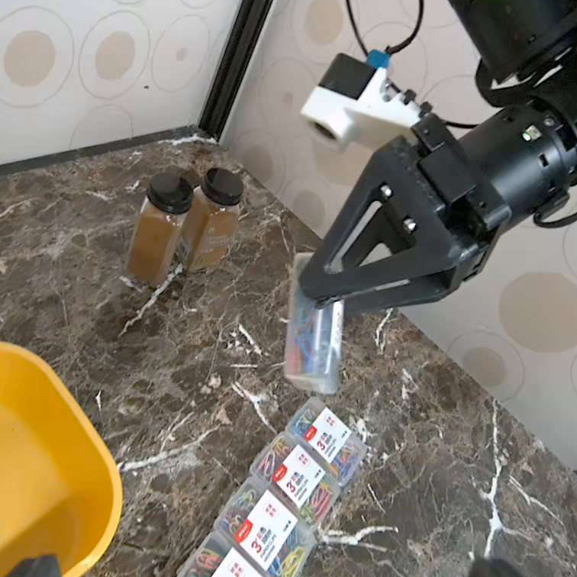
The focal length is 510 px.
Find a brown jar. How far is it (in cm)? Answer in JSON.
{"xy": [210, 227], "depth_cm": 53.0}
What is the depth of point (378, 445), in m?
0.524
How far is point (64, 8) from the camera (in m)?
0.537
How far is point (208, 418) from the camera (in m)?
0.462
